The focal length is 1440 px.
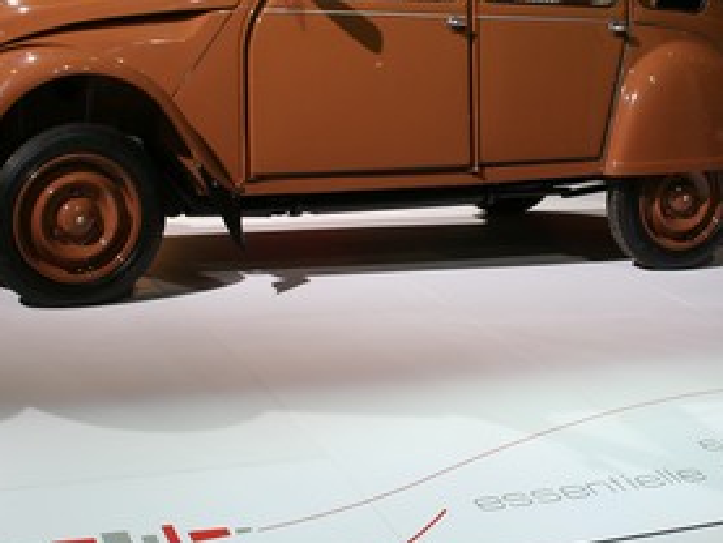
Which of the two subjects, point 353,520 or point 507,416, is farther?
point 507,416

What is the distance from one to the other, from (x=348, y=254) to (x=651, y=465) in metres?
2.46

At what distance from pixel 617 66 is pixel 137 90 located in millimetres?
2016

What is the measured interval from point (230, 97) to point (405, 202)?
2.76 ft

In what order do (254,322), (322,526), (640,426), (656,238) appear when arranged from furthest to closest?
(656,238) → (254,322) → (640,426) → (322,526)

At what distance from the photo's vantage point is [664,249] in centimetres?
609

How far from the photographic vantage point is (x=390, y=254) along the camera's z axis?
6168mm

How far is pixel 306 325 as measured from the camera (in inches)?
197

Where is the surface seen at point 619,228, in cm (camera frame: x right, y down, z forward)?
(109, -18, 602)

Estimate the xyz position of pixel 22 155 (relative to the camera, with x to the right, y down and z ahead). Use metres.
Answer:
(-1.15, -0.40, 4.96)

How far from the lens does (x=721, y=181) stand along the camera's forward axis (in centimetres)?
616

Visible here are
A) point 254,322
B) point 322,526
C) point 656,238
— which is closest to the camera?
point 322,526

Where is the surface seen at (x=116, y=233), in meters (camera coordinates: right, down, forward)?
(-0.86, -0.14, 5.13)

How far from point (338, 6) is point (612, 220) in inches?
61.4

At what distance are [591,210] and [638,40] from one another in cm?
157

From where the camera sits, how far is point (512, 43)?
566cm

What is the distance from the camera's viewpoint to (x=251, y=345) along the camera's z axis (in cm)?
474

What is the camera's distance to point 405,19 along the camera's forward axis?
5460mm

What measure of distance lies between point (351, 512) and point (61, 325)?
5.70 feet

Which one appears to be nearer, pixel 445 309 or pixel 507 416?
pixel 507 416

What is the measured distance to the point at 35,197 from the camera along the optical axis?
5.01m

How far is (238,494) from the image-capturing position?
3.58 meters

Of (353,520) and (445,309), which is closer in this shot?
(353,520)
